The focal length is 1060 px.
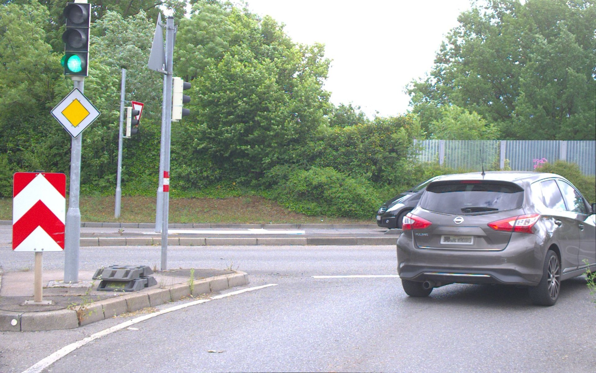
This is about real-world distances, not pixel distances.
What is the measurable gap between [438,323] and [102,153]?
892 inches

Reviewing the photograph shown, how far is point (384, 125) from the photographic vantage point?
1283 inches

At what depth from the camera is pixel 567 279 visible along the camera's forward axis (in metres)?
12.2

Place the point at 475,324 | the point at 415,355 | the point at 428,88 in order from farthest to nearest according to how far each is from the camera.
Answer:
1. the point at 428,88
2. the point at 475,324
3. the point at 415,355

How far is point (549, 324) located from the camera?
1094 cm

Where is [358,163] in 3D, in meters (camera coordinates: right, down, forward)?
(1.89, -0.60, 32.47)

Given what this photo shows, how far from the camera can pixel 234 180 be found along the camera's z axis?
33.2 m

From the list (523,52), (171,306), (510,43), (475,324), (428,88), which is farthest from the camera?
(428,88)

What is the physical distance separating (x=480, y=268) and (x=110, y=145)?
880 inches

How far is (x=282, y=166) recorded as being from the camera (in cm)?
3311

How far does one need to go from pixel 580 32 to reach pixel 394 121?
24125mm

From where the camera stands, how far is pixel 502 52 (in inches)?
2321

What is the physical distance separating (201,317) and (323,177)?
68.2ft

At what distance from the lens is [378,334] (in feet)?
32.6

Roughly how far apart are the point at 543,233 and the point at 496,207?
1876 millimetres

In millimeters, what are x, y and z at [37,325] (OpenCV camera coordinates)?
(-2366, 1300, 9732)

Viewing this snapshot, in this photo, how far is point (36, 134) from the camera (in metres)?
33.2

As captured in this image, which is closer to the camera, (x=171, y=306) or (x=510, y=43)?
(x=171, y=306)

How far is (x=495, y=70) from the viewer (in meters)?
59.5

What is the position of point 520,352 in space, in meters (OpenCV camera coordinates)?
(1.94, 1.45, 9.17)

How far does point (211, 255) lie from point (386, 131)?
48.8 feet

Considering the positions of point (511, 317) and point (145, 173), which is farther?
point (145, 173)

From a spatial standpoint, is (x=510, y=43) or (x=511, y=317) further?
(x=510, y=43)
